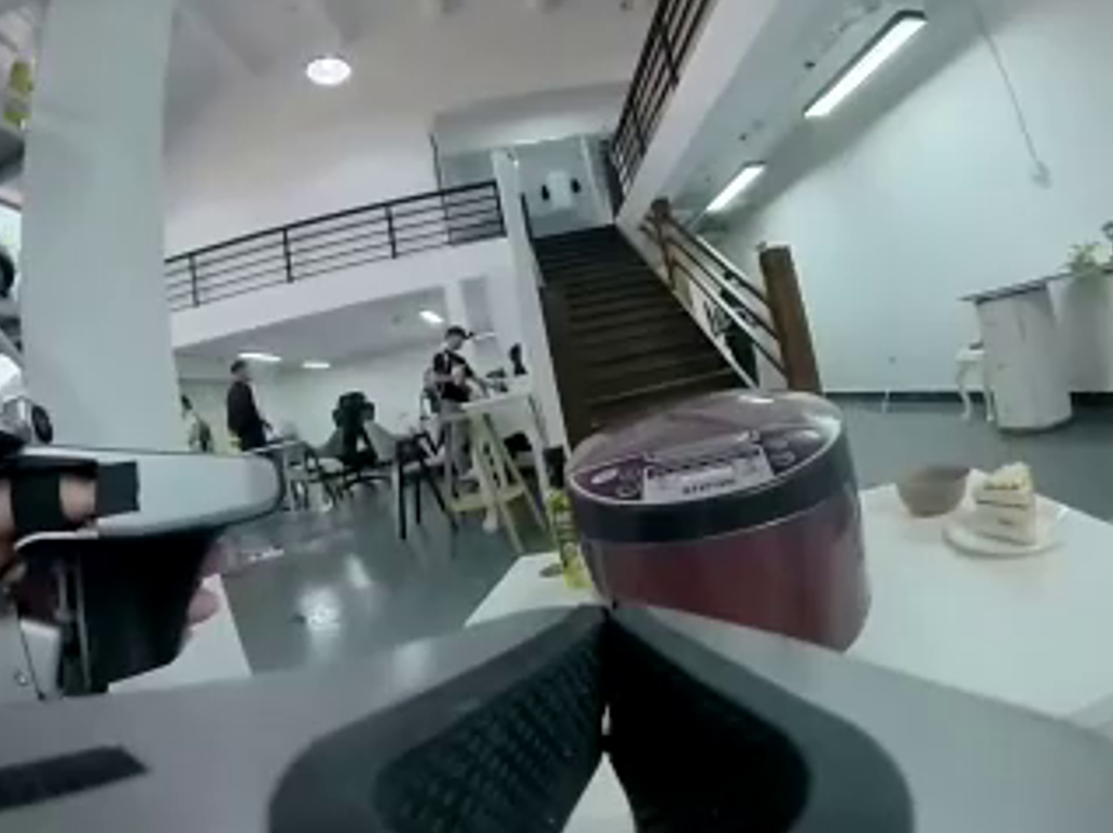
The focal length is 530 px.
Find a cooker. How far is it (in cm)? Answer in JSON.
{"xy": [715, 509], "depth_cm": 33.5}
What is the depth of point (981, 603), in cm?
42.5
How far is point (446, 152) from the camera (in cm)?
723.2
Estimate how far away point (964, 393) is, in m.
2.851
